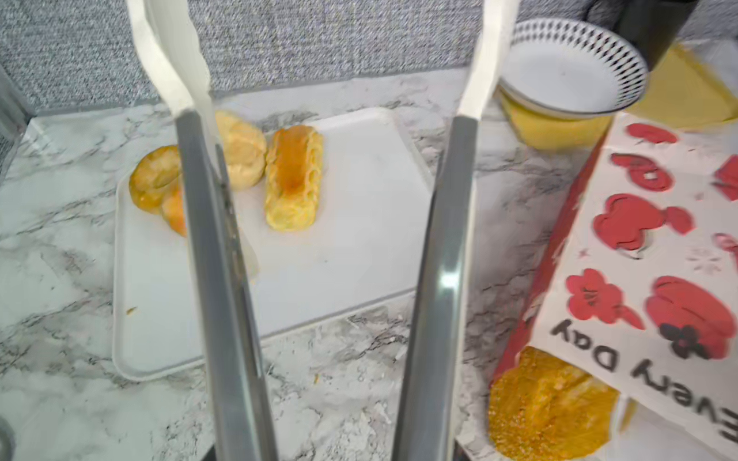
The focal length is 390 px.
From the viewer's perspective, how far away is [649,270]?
0.978ft

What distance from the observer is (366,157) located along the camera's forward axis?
0.495 meters

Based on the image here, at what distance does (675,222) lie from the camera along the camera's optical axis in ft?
1.045

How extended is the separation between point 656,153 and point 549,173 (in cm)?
14.4

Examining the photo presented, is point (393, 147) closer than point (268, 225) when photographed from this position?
No

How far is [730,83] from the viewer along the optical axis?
0.599m

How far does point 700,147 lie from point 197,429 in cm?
48.5

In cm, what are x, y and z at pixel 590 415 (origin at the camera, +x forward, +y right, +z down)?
(30.5, 16.1, 12.8)

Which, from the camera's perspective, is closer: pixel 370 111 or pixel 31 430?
pixel 31 430

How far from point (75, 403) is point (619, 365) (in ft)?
1.426

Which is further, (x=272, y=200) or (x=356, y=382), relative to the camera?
(x=272, y=200)

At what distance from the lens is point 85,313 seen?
36.7cm

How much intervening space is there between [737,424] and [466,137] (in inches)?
10.97

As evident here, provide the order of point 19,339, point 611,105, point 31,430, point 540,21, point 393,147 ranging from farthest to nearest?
1. point 540,21
2. point 611,105
3. point 393,147
4. point 19,339
5. point 31,430

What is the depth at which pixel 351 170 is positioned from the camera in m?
0.484

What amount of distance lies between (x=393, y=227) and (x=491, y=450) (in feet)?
0.716

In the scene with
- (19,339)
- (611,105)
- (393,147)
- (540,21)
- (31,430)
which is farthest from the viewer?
(540,21)

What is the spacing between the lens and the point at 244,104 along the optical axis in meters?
0.541

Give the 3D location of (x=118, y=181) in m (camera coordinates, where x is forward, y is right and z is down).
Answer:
(0.457, -0.318, -0.058)

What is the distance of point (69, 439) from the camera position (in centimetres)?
31.1

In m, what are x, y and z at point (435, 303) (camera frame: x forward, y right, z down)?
(0.072, 0.012, 0.012)

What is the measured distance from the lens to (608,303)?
28.4cm

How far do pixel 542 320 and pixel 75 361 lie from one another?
0.409 metres
